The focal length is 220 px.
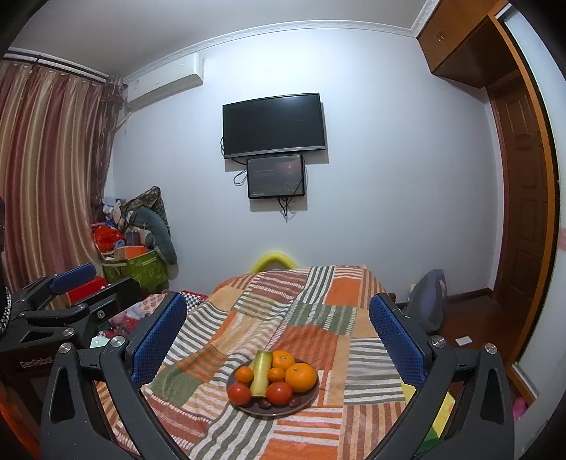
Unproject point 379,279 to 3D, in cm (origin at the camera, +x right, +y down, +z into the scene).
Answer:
(79.3, 33.8, 152.9)

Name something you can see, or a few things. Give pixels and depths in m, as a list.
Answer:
- striped patchwork blanket [311, 318]: 0.638 m
- dark round plate [307, 402]: 0.316 m
- green bin [138, 269]: 1.411 m

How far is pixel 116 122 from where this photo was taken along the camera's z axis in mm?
1627

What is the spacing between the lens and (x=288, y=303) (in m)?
0.72

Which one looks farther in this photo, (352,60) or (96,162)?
(96,162)

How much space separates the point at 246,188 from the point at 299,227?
487 mm

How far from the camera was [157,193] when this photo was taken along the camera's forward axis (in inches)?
64.28

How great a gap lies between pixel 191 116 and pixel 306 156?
102.2 centimetres

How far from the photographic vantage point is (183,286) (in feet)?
5.97

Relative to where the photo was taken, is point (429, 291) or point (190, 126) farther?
point (190, 126)

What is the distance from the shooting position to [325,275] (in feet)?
2.88

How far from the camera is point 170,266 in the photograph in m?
1.80

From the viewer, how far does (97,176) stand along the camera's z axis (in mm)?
1516

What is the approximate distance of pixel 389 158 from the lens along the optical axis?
53.64 inches

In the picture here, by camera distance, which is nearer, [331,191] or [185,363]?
[185,363]

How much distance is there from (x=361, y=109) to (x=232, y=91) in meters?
1.01

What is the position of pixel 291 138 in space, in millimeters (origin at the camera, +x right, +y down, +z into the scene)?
(105, -660, 1389)

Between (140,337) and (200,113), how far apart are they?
1.88 meters
